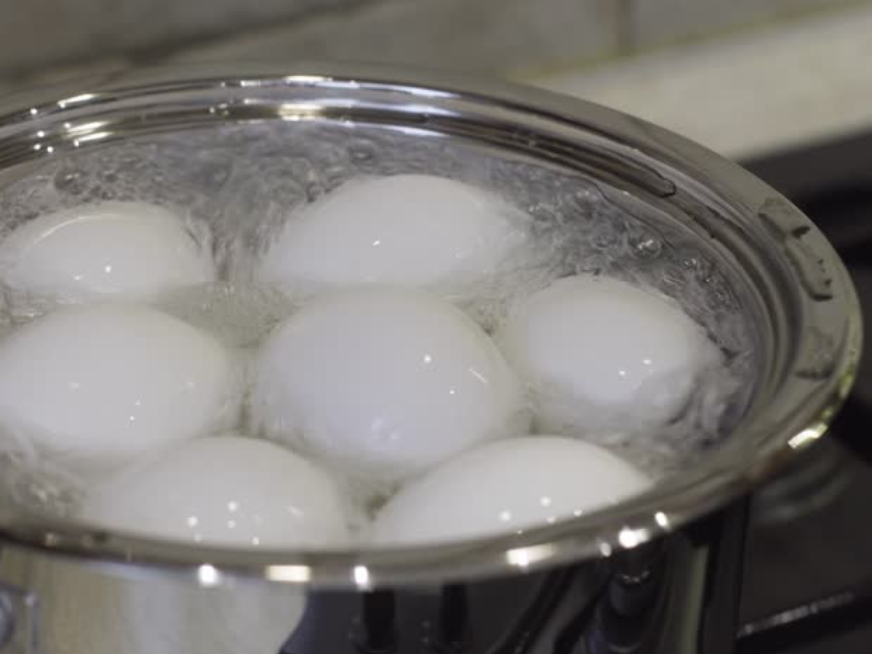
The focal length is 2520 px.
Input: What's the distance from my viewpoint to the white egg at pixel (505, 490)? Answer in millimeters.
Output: 438 mm
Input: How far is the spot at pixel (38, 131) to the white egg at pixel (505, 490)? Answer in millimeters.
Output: 148 mm
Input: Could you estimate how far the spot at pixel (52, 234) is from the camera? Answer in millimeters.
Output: 523 mm
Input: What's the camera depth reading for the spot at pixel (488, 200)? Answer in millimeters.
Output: 534 mm
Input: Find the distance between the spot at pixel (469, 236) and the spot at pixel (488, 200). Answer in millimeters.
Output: 14 mm
